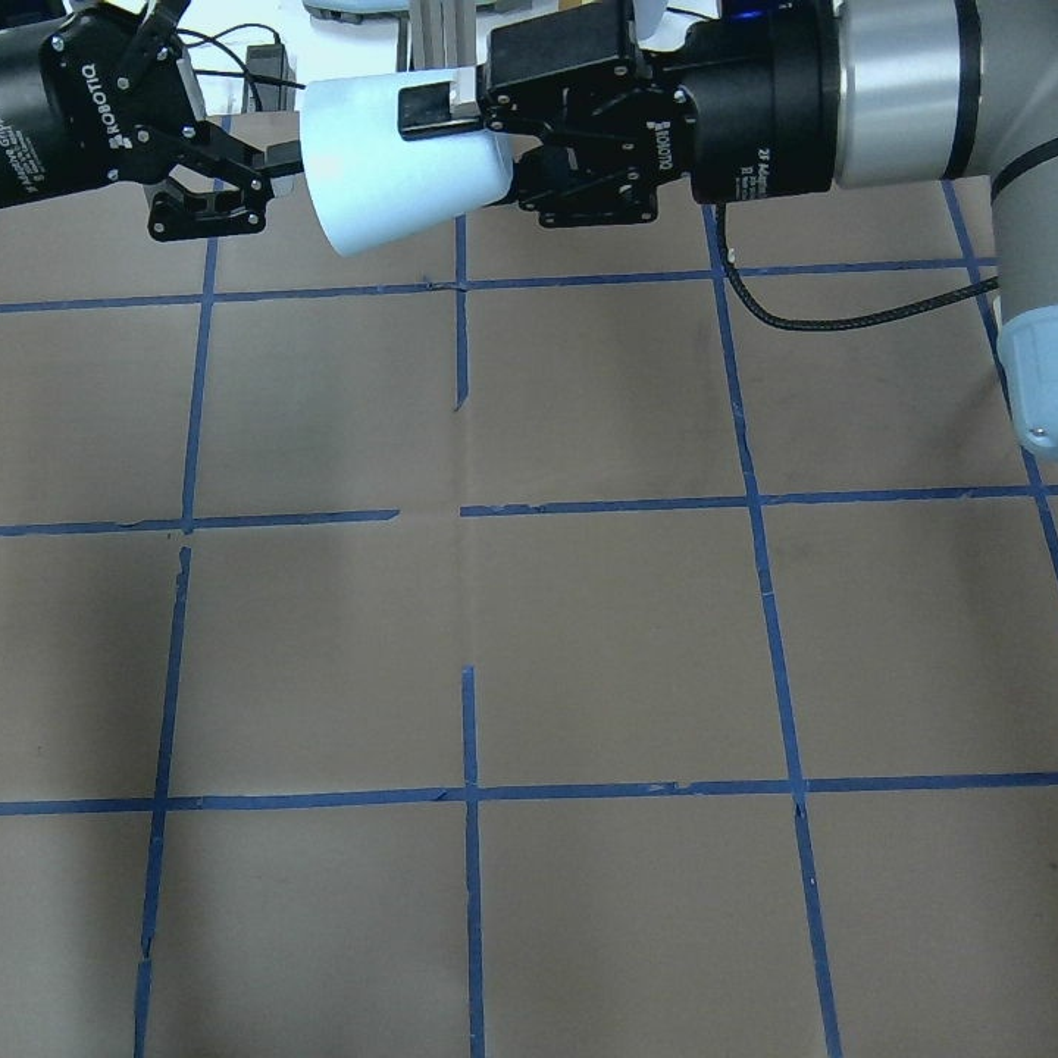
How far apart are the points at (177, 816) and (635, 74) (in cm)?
62.5
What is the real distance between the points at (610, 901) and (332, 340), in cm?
55.0
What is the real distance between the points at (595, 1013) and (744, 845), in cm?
16.3
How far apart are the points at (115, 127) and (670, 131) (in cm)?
25.5
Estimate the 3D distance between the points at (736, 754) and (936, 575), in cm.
22.9
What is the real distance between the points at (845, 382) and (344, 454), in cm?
45.1
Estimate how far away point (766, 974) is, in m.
0.722
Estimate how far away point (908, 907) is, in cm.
73.8
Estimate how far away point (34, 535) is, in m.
0.902
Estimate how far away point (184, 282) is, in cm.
100.2
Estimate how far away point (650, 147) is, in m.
0.449
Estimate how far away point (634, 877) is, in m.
0.756
